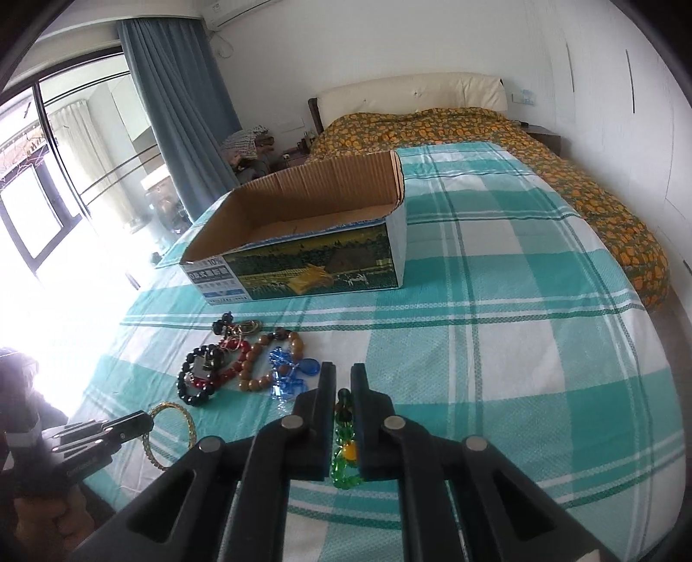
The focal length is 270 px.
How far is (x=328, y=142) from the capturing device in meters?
1.841

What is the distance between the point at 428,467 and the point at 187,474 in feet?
0.220

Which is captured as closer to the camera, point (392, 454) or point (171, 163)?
point (392, 454)

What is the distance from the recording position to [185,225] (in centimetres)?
218.3

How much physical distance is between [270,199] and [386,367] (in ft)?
1.167

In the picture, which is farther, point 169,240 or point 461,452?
point 169,240

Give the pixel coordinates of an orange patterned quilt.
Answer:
(584, 195)

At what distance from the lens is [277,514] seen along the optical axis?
0.045 m

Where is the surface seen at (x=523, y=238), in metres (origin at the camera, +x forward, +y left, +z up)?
(0.275, -0.233, 0.077)

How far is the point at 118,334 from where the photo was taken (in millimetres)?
393

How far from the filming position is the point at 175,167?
56.43 inches

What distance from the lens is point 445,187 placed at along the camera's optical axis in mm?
412

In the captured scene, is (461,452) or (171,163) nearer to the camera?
(461,452)

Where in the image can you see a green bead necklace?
(344, 449)

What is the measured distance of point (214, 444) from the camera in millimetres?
66

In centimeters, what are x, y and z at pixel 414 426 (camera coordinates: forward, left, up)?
(7.5, -2.3, -4.0)

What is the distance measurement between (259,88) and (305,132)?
2.256ft

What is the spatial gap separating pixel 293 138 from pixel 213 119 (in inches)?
32.94

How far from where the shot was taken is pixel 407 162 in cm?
54.6
